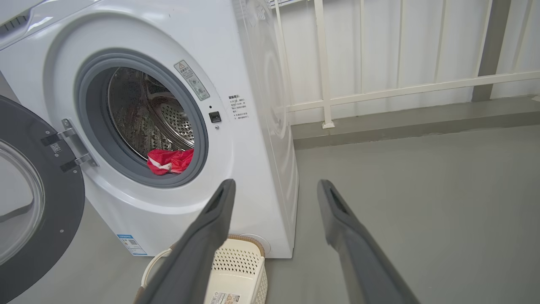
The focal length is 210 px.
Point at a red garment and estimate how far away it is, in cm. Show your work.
Location: (167, 161)
Opposite edges: (170, 150), (170, 171)
Apparent size = 171 - 150 = 21 px
Real size: about 6.5 cm
Distance from the camera = focal length * real size / apparent size = 210 * 6.5 / 21 = 65.0 cm
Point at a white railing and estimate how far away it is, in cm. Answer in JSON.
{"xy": [477, 80], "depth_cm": 99.5}
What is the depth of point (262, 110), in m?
0.422
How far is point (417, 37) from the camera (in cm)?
100.4
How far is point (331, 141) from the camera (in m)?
1.214
